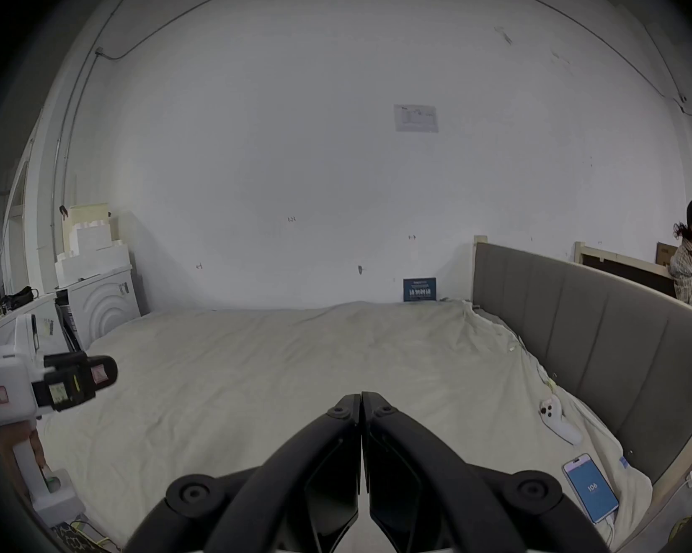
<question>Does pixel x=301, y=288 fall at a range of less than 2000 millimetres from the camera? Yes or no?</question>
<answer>Yes.</answer>
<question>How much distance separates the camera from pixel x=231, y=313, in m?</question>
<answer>1.192</answer>
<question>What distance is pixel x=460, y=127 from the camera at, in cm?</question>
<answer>101.0</answer>
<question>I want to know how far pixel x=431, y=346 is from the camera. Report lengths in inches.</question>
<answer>27.7</answer>
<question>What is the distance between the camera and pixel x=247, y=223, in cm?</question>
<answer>122.2</answer>
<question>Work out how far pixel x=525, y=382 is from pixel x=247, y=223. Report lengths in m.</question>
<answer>1.375</answer>
